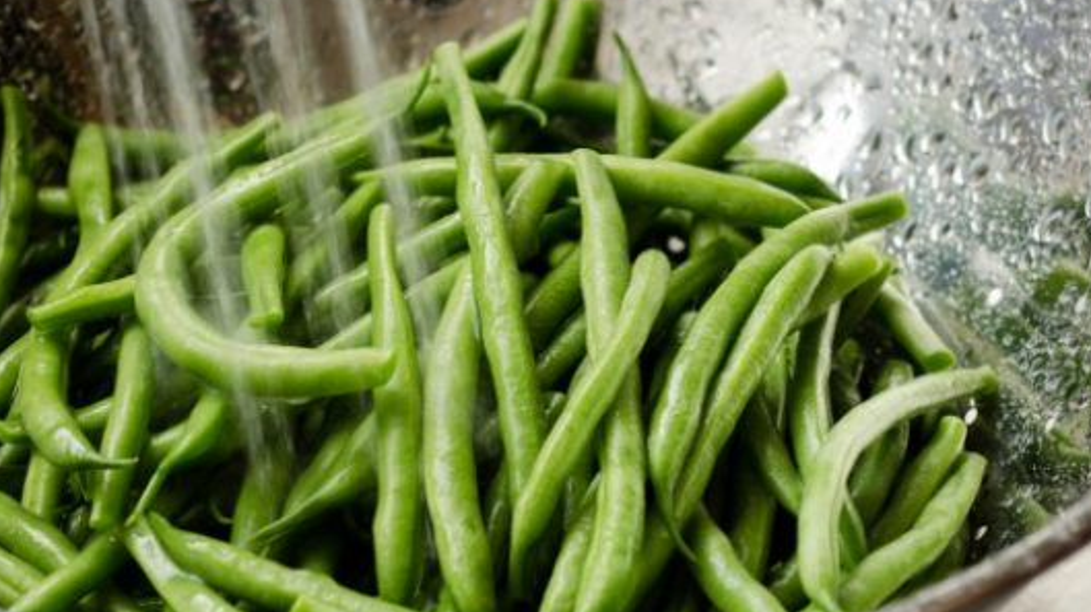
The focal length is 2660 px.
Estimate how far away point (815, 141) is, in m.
0.665
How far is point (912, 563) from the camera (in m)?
0.523
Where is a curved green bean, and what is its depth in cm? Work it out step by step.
Pixel: (493, 273)
Opposite edges: (456, 46), (518, 503)
Span in the image = √((518 − 456)² + (503 − 46)²) = 461 px
Real span ≈ 9.7 cm
Distance from the camera = focal length × real span ÷ span in the image = 2660 × 9.7 ÷ 461 = 56.0 cm
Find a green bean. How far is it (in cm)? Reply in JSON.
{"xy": [621, 411], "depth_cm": 53.6}
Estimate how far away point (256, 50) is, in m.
0.686
